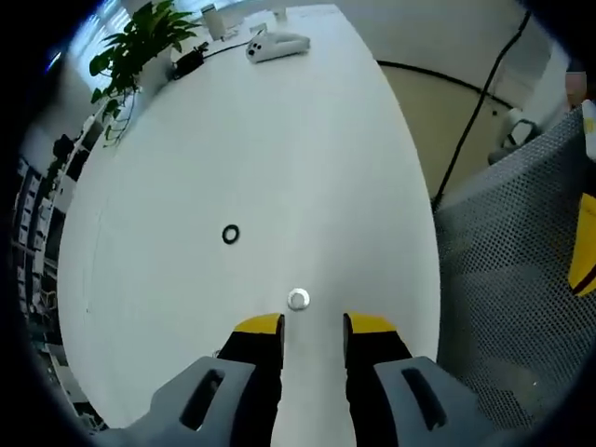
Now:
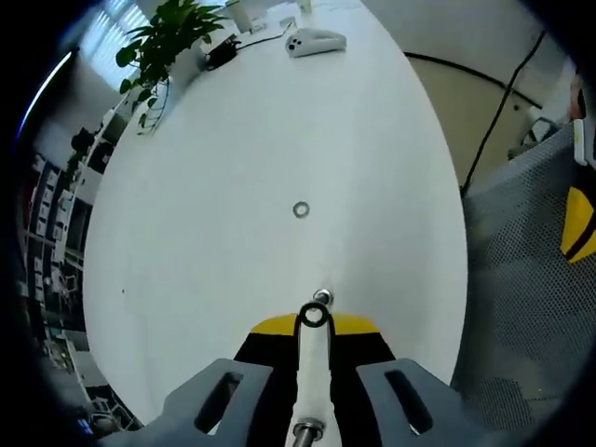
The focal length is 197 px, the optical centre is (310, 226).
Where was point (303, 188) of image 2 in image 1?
[235, 208]
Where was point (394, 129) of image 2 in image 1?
[348, 133]
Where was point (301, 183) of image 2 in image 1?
[233, 202]
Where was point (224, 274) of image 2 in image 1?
[161, 302]
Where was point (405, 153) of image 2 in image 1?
[360, 160]
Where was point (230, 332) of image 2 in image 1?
[172, 363]
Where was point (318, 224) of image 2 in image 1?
[248, 252]
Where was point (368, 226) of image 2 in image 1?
[307, 254]
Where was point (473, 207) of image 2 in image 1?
[446, 220]
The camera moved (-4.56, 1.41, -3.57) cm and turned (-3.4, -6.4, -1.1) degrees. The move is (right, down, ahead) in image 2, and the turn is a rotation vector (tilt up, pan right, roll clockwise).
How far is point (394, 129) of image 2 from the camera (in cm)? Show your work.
In image 1: (348, 133)
Lens distortion: too large to triangulate
Depth by eye ≈ 22.5 cm
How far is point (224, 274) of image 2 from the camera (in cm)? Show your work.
In image 1: (161, 302)
Lens distortion: too large to triangulate
Depth by eye ≈ 22.3 cm
